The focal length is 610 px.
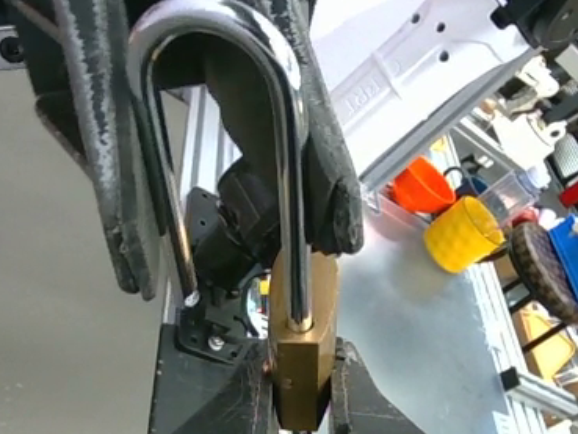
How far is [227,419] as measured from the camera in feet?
0.30

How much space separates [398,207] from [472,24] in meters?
0.55

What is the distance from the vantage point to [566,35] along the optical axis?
406mm

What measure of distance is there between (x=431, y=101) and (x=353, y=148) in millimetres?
65

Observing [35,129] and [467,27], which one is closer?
[467,27]

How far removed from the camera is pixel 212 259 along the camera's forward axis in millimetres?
556

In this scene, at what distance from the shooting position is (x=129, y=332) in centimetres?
49.5

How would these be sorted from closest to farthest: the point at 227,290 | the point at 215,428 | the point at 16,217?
the point at 215,428 → the point at 16,217 → the point at 227,290

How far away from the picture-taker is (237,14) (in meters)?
0.09

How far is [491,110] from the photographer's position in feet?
4.91

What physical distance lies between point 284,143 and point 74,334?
0.42 metres

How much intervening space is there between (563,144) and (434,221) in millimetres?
4102

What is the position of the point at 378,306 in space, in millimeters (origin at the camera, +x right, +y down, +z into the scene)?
(110, 110, 742)

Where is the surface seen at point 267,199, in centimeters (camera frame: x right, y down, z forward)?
(-1.7, -1.3, 49.5)

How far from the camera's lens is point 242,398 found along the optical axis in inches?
3.99

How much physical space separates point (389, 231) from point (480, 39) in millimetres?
488

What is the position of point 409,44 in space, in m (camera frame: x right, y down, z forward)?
(0.084, -0.119, 0.438)

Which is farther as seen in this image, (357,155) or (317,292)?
(357,155)

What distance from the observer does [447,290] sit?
887 millimetres

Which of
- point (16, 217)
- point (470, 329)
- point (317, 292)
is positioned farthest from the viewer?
point (470, 329)

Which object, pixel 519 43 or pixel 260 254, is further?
pixel 260 254

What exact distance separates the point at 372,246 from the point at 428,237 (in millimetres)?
140

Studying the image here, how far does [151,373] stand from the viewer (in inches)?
19.05
